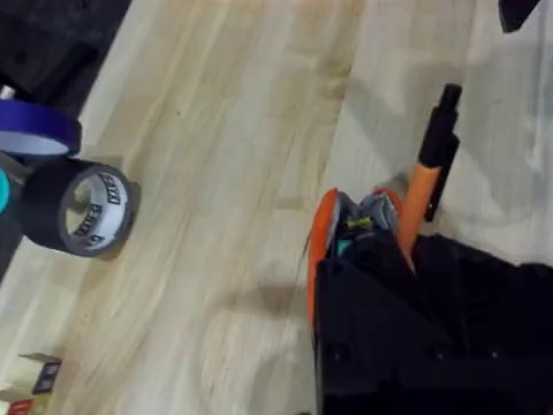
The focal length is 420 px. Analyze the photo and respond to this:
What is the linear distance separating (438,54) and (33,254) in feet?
1.74

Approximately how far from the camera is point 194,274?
0.46 metres

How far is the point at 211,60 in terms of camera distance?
0.55 meters

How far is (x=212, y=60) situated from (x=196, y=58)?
22 mm

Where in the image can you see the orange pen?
(425,173)

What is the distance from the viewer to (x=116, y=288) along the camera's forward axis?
0.47m

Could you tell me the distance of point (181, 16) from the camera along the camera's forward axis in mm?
576

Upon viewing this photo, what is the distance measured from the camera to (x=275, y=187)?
1.580 ft

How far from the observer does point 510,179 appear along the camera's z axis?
45.2 cm

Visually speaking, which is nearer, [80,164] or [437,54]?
[80,164]

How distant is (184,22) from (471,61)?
374 millimetres

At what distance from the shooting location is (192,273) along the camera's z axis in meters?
0.46

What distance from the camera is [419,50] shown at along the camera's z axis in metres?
0.52

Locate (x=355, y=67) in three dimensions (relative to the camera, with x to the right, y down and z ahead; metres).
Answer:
(0.099, -0.175, 0.520)

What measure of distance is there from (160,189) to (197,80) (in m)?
0.15

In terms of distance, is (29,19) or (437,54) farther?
(29,19)

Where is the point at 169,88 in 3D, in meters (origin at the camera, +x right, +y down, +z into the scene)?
(-0.133, -0.150, 0.541)

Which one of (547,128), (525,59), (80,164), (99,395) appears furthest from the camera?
(525,59)
